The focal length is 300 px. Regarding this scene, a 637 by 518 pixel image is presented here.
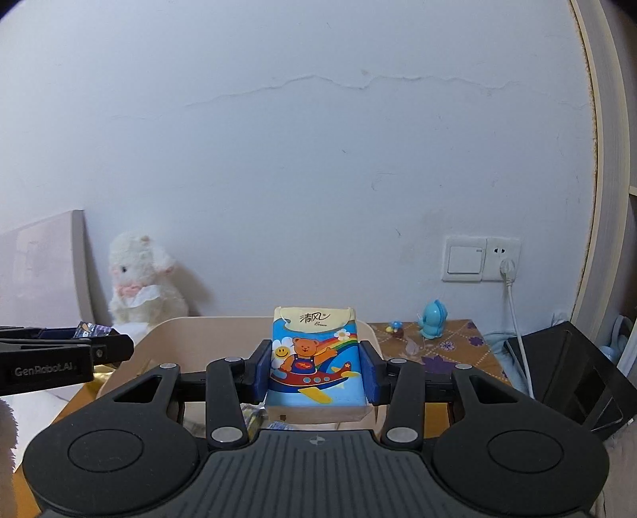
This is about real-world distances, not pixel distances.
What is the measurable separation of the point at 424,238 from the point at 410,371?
46.7 cm

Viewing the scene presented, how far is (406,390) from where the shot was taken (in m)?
0.078

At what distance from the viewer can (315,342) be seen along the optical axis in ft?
0.437

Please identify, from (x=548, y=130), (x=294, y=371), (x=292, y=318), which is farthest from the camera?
(x=548, y=130)

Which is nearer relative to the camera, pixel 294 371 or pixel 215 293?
pixel 294 371

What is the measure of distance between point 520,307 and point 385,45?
0.596m

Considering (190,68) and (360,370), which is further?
(190,68)

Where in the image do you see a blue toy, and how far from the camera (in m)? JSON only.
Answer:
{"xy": [434, 319], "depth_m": 0.499}

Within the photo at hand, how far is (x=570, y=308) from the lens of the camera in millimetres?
542

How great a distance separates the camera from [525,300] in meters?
0.544

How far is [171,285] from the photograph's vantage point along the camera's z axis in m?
0.536

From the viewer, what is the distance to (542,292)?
21.01 inches

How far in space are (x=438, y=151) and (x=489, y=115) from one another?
132 millimetres

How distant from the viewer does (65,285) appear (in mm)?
519

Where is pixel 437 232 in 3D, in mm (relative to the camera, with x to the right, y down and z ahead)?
(217, -86, 509)

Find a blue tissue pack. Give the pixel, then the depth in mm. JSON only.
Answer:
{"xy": [317, 359], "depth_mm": 127}

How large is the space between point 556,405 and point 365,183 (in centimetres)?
51.6

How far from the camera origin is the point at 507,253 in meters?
0.506

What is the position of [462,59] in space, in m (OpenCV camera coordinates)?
(0.258, -0.394, 0.377)
